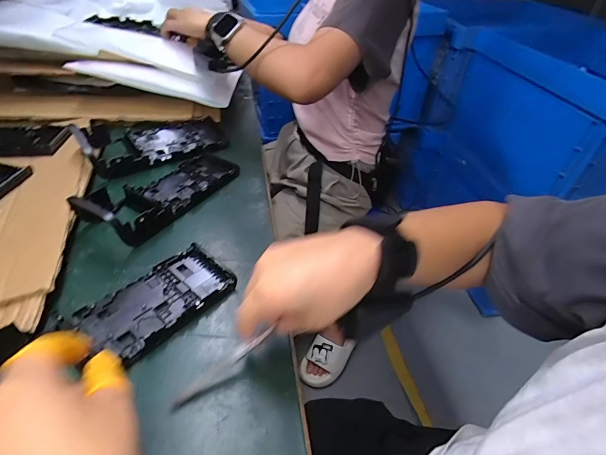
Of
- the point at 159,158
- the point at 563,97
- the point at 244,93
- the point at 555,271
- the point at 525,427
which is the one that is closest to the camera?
the point at 525,427

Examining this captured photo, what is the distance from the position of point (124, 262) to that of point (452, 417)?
1.142 meters

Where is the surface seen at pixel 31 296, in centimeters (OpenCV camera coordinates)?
(-24.4, 6.2, 31.4)

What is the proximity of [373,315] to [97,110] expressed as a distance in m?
0.593

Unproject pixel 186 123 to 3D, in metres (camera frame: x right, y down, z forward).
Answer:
(-0.199, -0.178, 0.600)

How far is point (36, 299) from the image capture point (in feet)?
1.023

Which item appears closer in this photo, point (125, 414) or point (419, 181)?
point (125, 414)

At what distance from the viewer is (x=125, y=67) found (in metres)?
0.579

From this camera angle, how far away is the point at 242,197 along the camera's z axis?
1.603 ft

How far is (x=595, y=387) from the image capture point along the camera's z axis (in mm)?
196

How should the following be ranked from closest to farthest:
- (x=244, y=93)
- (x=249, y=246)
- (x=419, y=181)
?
(x=249, y=246)
(x=244, y=93)
(x=419, y=181)

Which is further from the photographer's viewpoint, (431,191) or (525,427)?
(431,191)

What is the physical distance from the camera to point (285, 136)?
35.62 inches

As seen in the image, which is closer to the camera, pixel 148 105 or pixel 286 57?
pixel 286 57

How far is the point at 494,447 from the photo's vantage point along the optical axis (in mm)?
227

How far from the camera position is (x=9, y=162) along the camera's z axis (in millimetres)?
472

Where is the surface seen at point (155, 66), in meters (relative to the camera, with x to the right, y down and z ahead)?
(-0.247, -0.270, 0.585)

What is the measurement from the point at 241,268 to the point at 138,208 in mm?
164

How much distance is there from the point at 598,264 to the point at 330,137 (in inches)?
23.73

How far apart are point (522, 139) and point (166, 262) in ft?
4.449

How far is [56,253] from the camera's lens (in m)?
0.350

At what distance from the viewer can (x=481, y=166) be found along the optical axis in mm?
1403

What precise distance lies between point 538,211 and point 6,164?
2.052 feet
